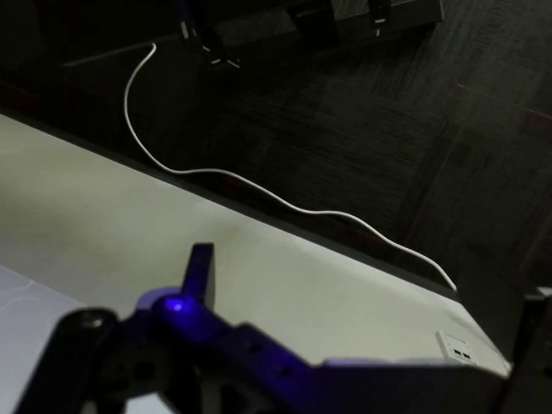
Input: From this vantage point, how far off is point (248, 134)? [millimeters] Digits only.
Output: 1298
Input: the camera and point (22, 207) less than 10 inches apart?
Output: No.
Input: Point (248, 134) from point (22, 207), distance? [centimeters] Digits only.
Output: 66.1
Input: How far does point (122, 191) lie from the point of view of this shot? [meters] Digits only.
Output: 1.061
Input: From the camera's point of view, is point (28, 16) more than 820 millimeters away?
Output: Yes.
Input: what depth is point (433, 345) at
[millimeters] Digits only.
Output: 900
